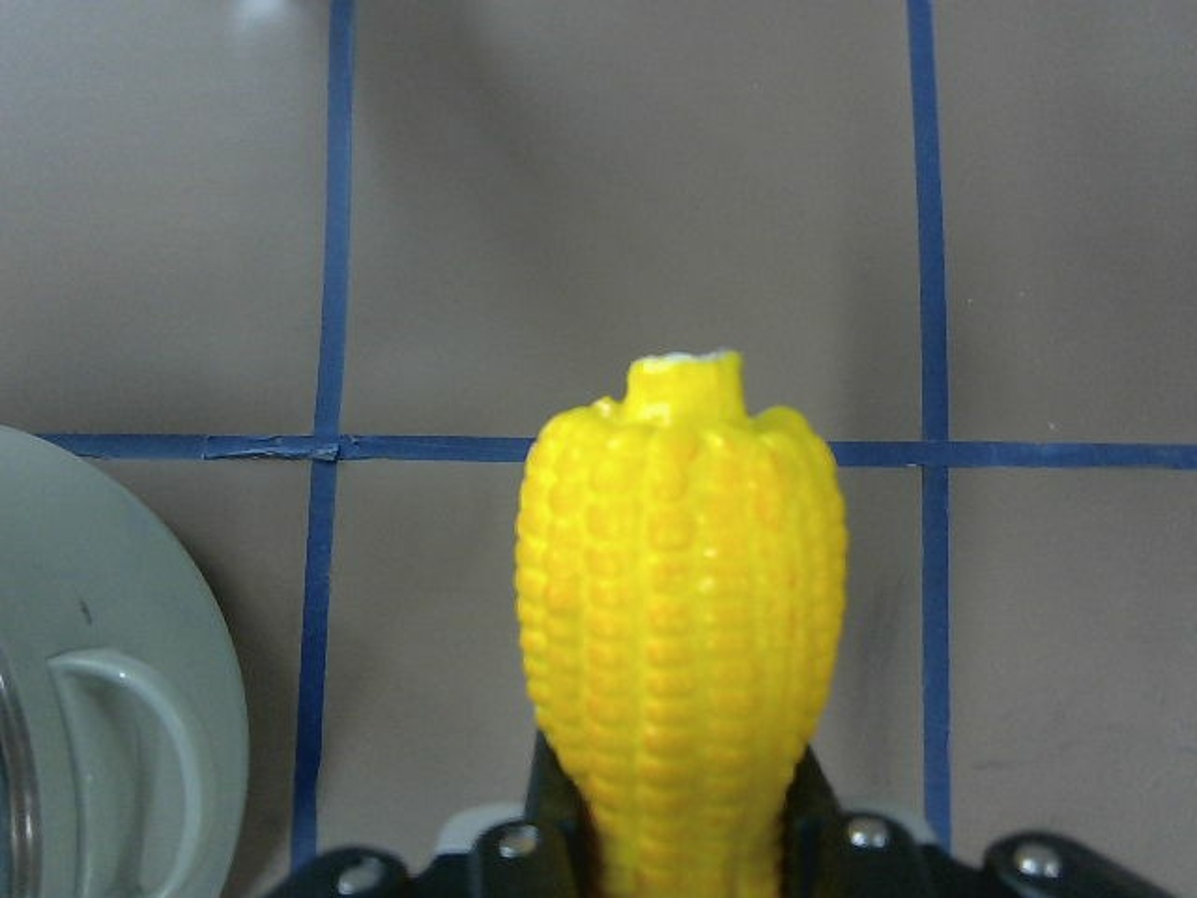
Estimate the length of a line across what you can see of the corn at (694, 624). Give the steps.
True size: about 5.0 cm
Edges: (520, 624), (840, 624)
Apparent size = 840 - 520 = 320 px
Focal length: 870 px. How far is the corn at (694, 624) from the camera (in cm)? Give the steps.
Distance from the camera = focal length * true size / apparent size = 870 * 5.0 / 320 = 13.6 cm
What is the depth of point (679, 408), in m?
0.133
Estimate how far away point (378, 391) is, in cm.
34.8
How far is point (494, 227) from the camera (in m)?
0.351
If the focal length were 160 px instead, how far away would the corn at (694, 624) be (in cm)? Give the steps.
Distance from the camera = focal length * true size / apparent size = 160 * 5.0 / 320 = 2.5 cm
